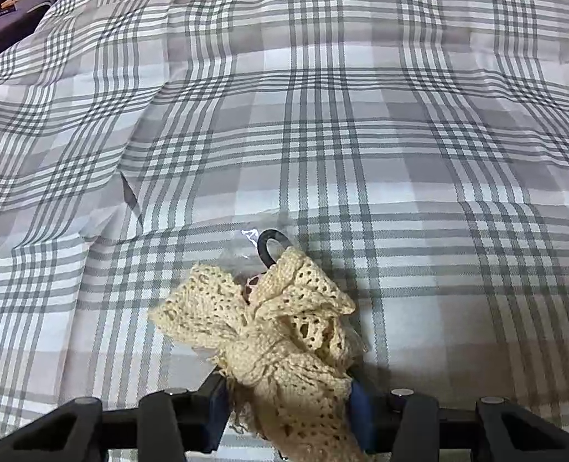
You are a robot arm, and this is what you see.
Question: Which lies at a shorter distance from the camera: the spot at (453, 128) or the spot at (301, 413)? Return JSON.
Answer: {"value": "spot at (301, 413)"}

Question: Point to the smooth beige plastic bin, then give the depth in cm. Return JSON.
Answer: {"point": null, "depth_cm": null}

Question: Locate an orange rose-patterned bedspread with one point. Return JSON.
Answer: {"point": null}

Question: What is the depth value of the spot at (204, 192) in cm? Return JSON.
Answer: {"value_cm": 23.4}

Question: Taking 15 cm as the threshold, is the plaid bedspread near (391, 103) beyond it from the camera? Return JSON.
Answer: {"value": true}

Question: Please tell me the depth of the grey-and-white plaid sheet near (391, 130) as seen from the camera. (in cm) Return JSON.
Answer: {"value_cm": 25.2}

